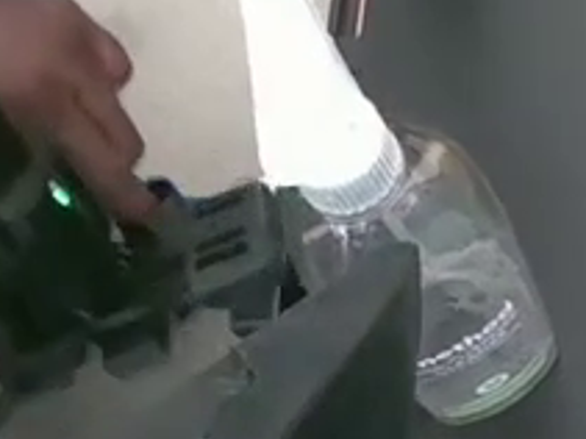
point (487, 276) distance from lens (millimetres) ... 324
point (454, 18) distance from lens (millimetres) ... 532
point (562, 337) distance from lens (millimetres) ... 432
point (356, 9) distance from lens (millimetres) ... 562
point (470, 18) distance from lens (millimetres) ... 528
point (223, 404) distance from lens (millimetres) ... 70
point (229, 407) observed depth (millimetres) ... 69
